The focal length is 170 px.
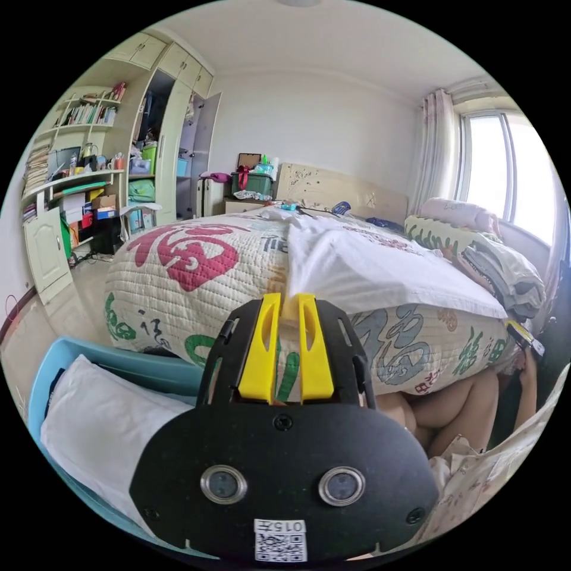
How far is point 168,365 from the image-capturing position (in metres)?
0.37

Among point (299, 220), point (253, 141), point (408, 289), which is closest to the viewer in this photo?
point (408, 289)

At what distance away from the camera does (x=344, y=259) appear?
0.33 metres

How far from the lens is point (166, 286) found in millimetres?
251

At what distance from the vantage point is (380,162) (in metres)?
2.45

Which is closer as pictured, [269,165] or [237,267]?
[237,267]

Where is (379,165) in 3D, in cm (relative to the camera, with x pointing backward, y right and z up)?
(-248.8, 183.4, 253.1)

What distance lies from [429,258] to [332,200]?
9.328 ft

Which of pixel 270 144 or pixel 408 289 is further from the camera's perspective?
pixel 270 144

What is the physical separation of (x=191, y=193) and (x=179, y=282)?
3.85 m

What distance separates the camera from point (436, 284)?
0.916 ft

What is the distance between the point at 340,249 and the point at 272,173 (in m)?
3.11

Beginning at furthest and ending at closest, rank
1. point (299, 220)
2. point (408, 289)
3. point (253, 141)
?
point (253, 141), point (299, 220), point (408, 289)

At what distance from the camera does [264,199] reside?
100.17 inches

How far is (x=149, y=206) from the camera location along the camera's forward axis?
1.51 m

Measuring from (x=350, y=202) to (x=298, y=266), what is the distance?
131.08 inches

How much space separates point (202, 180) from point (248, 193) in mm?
972

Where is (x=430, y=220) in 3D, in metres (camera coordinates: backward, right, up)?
(-1.480, 1.717, 0.858)

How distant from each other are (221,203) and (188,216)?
96.9 cm

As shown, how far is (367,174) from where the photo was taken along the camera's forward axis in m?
2.64

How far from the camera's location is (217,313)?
25.3 cm

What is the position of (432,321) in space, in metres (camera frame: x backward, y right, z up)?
(-0.292, 0.326, -0.068)

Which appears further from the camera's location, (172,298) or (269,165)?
(269,165)
